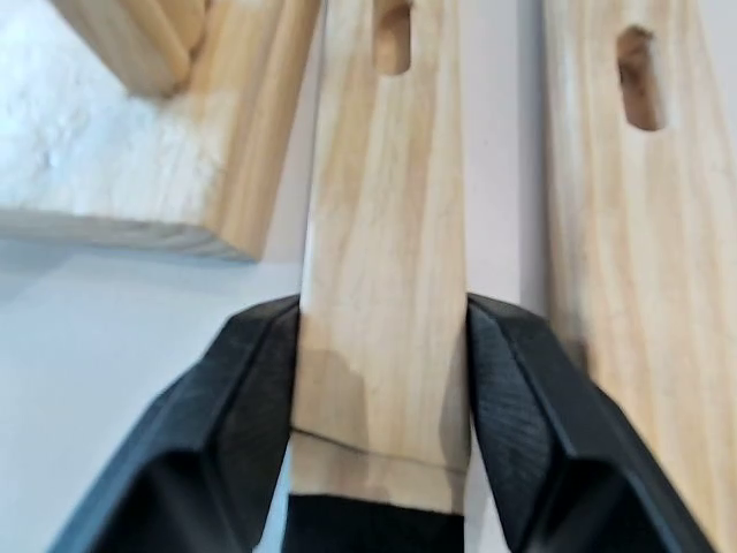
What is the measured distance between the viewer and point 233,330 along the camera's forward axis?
2.74 inches

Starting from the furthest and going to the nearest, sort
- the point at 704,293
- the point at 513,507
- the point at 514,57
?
1. the point at 514,57
2. the point at 704,293
3. the point at 513,507

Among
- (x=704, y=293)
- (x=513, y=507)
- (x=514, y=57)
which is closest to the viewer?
(x=513, y=507)

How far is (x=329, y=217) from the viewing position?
91mm

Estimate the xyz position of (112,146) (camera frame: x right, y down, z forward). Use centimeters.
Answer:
(-6.3, -3.5, 8.4)

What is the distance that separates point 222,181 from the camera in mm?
85

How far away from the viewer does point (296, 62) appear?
0.114 m

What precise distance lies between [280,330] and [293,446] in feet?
0.090

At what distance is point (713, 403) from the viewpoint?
0.081 m

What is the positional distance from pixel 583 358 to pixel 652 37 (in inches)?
4.06

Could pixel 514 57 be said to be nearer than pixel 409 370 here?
No

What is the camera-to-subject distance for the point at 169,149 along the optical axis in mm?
84

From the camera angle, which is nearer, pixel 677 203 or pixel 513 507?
pixel 513 507

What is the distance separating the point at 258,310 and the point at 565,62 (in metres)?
0.114

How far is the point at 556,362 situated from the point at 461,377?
25 millimetres

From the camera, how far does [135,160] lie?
0.083 m

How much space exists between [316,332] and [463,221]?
0.046 m

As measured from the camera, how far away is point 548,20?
0.113 meters

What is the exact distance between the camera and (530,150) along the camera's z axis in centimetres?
11.3

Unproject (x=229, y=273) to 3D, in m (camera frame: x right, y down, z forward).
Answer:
(-0.043, -0.006, 0.104)

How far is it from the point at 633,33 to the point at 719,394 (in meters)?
0.108

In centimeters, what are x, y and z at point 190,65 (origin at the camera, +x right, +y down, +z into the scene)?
(-4.7, -5.8, 8.9)

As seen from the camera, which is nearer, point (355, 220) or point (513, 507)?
point (513, 507)
